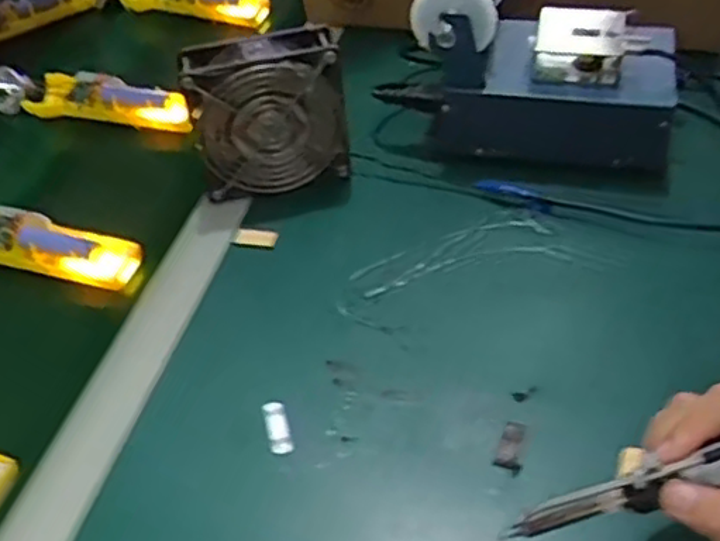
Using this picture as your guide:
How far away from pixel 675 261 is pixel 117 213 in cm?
64.1

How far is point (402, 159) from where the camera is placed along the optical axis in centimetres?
67.1

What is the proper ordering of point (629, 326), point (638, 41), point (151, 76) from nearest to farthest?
point (629, 326)
point (638, 41)
point (151, 76)

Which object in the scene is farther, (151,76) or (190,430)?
(151,76)

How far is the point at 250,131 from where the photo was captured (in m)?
0.61

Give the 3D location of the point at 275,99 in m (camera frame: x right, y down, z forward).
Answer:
(-0.063, -0.128, 0.601)

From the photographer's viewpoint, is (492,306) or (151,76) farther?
(151,76)

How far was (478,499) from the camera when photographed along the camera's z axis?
0.47 m

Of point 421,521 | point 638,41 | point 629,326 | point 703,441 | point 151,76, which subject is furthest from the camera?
point 151,76

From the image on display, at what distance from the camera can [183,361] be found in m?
0.52

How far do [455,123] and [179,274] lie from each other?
0.820 ft

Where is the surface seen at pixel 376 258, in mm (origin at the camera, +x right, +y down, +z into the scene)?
(13, -9, 608)

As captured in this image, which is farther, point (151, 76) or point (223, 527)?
point (151, 76)

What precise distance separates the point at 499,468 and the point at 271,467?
0.14 m

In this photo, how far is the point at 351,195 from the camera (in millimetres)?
651

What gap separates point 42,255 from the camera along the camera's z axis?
61.4cm

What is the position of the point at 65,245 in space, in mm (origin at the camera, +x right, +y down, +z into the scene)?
(-223, -19, 613)

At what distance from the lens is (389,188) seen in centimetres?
65.6

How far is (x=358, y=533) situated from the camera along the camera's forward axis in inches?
18.69

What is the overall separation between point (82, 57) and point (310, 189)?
0.54 meters

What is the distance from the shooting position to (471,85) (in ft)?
2.04

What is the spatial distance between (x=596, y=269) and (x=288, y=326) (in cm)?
22.3

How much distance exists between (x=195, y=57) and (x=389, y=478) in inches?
13.22
